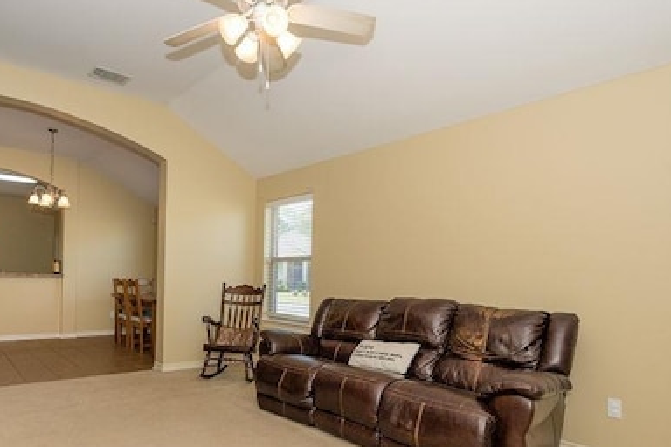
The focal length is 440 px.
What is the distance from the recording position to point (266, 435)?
284 centimetres

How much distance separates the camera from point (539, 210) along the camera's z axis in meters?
3.40

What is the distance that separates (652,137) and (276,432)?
2984mm

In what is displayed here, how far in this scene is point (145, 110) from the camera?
4.80m

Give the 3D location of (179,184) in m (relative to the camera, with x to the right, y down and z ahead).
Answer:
(-1.86, -0.45, 4.99)

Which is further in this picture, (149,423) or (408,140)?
(408,140)

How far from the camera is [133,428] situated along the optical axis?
109 inches

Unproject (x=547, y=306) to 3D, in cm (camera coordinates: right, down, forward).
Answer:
(142, 60, 325)

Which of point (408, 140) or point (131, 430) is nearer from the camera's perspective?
point (131, 430)

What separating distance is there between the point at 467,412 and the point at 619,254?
1457 mm

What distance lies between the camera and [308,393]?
306 cm

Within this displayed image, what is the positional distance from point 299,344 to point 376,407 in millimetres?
1197

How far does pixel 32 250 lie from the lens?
347 inches

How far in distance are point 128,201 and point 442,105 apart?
5.86m

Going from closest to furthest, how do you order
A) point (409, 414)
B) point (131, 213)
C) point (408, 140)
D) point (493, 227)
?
point (409, 414) < point (493, 227) < point (408, 140) < point (131, 213)

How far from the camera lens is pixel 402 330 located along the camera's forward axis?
343cm

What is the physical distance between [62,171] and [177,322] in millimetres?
3746

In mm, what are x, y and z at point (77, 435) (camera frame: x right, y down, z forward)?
(-1737, 1430, 2548)

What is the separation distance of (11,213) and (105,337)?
442cm

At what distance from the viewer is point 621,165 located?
310cm

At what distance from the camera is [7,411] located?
2.86 m

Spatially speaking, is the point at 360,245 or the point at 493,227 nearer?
the point at 493,227

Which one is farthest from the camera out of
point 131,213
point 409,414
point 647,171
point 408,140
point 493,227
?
point 131,213
